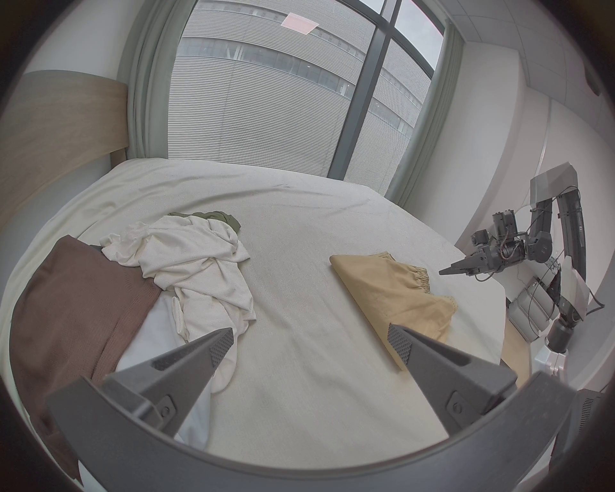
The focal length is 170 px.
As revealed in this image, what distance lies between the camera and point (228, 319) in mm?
172

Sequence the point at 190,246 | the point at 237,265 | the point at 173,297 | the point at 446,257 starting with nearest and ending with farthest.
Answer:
the point at 173,297
the point at 190,246
the point at 237,265
the point at 446,257

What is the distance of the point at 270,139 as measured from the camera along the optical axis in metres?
1.074

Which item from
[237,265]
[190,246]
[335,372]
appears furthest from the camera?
[237,265]

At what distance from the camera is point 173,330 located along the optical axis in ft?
0.454

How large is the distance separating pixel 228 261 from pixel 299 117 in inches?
50.70

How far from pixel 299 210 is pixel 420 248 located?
51.6 centimetres

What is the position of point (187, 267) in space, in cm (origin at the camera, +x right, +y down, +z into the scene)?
(-16.1, 2.8, 19.0)

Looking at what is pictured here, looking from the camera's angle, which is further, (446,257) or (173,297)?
(446,257)

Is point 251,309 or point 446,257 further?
point 446,257

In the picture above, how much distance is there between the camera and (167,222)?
281mm

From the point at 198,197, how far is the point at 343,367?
1.817ft

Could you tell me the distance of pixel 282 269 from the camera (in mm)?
315

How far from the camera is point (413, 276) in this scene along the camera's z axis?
0.362 meters

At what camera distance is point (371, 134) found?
1.278 m

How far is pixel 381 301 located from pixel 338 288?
0.089m

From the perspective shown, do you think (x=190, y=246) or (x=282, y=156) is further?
(x=282, y=156)

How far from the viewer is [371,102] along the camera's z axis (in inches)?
42.73

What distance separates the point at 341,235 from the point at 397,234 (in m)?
0.319

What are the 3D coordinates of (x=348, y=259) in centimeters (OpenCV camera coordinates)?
(8.7, 2.8, 35.1)

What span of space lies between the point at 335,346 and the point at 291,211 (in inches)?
16.27

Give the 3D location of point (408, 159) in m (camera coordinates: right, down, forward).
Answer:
(1.035, -0.895, 1.428)

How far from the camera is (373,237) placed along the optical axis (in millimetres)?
550
